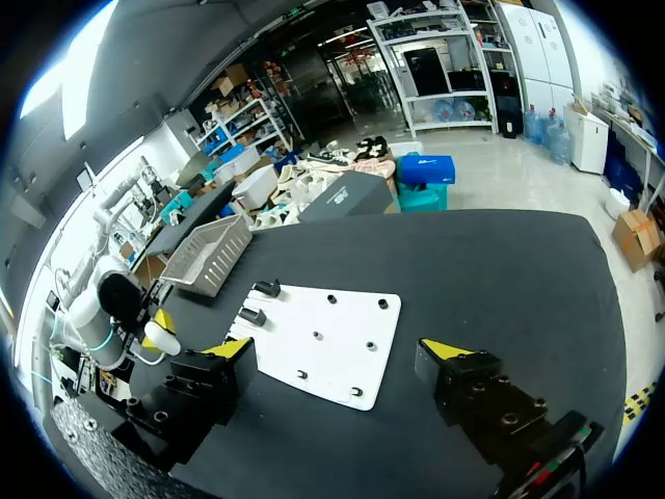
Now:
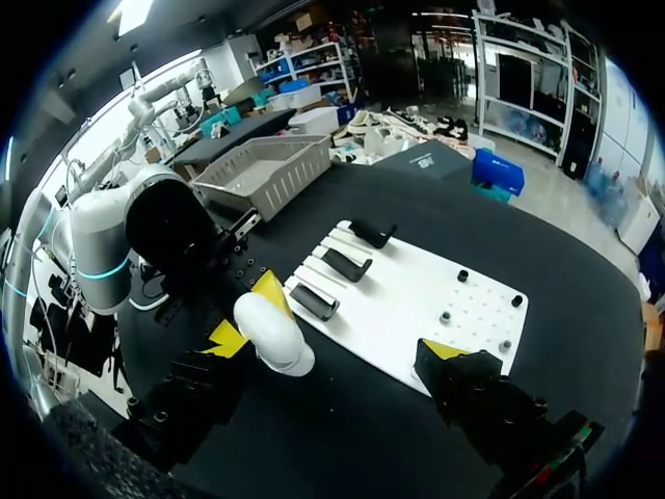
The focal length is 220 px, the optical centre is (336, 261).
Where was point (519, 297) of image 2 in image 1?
[382, 300]
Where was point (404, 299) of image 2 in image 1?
[291, 329]
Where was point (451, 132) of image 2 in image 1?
[370, 153]
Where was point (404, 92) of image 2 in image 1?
[337, 122]
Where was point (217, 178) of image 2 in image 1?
[175, 270]
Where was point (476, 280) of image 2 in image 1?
[343, 298]
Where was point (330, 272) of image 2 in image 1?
[248, 323]
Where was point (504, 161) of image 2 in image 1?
[431, 157]
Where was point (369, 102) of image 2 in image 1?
[306, 145]
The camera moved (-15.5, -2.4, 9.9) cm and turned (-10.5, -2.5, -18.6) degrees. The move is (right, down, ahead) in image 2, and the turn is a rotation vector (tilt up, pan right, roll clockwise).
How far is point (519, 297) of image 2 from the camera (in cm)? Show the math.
Same point in image 1: (382, 300)
Lens distortion: too large to triangulate
Depth ~ 19.0 cm
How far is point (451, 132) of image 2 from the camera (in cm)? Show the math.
Same point in image 1: (370, 153)
Lens distortion: too large to triangulate
Depth ~ 91.3 cm
